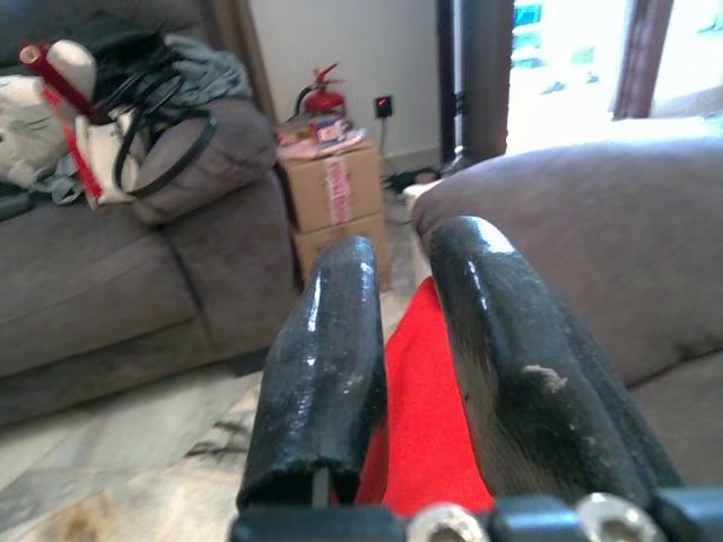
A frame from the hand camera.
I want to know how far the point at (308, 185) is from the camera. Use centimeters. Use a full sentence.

The point at (308, 185) sits 111.4 cm from the camera.

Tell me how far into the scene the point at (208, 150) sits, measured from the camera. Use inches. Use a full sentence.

The distance between the lens and the point at (208, 150) is 31.7 in.

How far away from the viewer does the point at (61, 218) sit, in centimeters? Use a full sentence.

Relative to the camera, the point at (61, 218) sits at a depth of 90.6 cm.

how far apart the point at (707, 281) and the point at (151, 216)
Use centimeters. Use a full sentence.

The 3D distance between the point at (707, 281) and the point at (151, 216) comes to 81.2 cm.

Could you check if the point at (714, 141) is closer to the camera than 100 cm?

Yes

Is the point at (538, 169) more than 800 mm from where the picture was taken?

No

